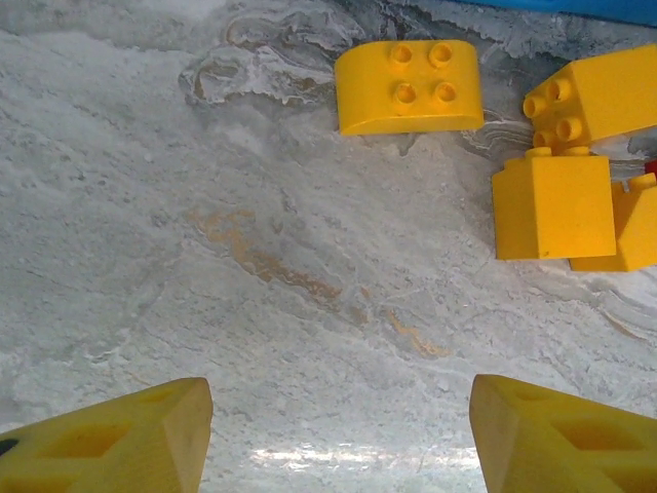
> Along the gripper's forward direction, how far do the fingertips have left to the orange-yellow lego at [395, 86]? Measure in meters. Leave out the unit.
0.101
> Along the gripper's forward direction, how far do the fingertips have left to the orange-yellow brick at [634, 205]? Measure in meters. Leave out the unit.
0.078
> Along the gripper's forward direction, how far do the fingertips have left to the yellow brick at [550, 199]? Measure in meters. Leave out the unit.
0.074
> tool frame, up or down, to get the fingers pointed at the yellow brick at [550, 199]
up
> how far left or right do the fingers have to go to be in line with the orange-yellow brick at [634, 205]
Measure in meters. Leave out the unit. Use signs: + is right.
0.114
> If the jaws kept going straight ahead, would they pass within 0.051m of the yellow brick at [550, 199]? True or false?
false
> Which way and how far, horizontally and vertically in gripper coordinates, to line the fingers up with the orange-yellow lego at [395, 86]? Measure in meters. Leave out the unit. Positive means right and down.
0.022, -0.060
